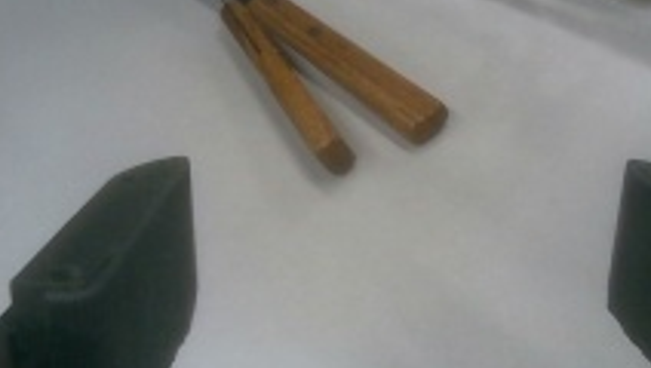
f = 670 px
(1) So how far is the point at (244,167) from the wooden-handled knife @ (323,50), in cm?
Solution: Around 5.0 cm.
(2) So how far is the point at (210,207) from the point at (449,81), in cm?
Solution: Around 9.3 cm.
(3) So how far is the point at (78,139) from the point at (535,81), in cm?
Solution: Around 17.1 cm.
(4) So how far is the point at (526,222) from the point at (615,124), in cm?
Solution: Around 4.5 cm.
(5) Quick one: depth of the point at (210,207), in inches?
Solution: It's roughly 8.8 in from the lens.
